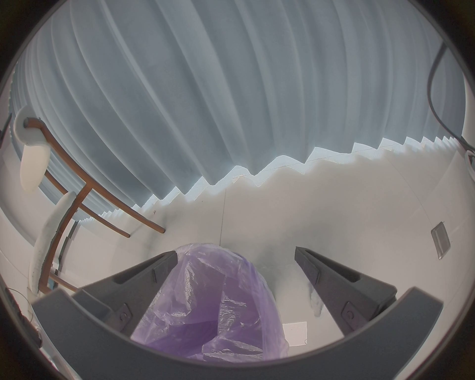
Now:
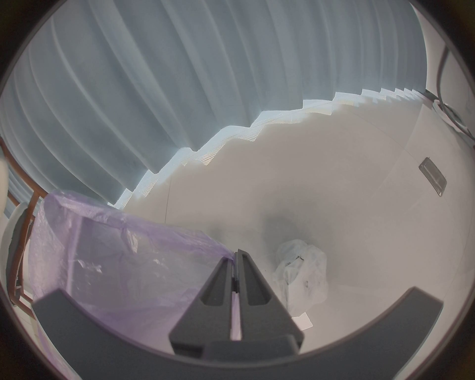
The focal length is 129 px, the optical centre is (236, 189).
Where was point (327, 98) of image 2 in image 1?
[374, 146]
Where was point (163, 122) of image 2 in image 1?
[227, 141]
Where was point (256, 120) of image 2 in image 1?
[310, 156]
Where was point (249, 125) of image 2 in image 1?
[304, 160]
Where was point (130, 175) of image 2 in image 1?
[186, 180]
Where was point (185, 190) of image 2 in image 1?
[242, 209]
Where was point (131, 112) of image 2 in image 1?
[200, 128]
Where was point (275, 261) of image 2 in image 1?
[311, 283]
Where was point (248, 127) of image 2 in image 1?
[303, 161]
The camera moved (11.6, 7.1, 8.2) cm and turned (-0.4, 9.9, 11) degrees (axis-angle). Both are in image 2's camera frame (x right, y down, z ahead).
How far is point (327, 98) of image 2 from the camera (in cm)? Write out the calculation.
Match in image 1: (374, 146)
Lens distortion: too large to triangulate
Depth by eye ~ 42.3 cm
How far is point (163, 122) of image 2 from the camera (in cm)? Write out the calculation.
Match in image 1: (227, 141)
Lens distortion: too large to triangulate
Depth by eye ~ 41.5 cm
